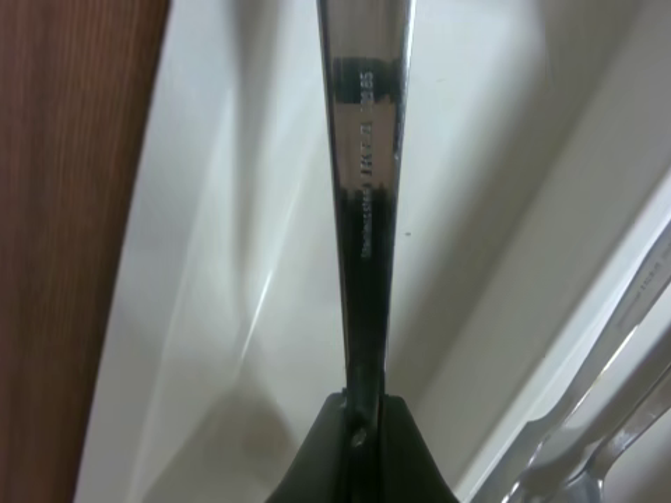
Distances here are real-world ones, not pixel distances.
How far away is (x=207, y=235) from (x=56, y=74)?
0.322 ft

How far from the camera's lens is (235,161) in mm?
143

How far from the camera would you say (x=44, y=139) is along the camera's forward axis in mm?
190

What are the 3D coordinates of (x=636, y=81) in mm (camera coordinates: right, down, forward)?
(78, -44, 112)

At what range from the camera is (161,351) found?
0.471 ft

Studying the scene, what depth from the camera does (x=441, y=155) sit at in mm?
143

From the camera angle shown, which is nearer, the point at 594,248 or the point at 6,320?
the point at 594,248

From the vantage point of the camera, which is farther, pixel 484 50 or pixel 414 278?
pixel 414 278

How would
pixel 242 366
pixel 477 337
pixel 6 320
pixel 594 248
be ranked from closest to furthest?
pixel 594 248 → pixel 477 337 → pixel 242 366 → pixel 6 320

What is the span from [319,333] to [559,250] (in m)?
0.10

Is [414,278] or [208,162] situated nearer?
[208,162]

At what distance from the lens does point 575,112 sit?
12.9 centimetres

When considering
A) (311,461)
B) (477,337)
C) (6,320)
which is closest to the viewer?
(311,461)

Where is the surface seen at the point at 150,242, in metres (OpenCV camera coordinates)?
(-0.053, -0.003, 0.132)

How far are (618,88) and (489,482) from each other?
14.4 cm

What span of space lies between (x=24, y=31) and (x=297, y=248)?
0.13 meters

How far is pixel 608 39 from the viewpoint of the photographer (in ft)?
0.40

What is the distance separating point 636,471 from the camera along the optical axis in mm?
159

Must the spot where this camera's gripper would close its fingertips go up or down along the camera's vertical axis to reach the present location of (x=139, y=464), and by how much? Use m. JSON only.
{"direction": "down", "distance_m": 0.041}

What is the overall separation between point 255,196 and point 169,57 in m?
0.05

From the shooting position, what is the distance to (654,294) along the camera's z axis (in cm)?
13.8

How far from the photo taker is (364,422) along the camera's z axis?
0.08 m

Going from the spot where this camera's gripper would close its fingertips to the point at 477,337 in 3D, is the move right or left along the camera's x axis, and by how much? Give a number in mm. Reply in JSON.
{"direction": "right", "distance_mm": 44}

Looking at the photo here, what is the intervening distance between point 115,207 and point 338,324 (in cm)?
10.3

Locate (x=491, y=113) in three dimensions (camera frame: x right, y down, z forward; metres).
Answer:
(0.048, -0.042, 0.135)

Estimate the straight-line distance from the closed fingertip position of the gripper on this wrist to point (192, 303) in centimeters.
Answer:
7.3

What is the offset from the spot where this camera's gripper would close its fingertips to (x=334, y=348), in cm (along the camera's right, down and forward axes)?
(-0.6, 0.4, 8.5)
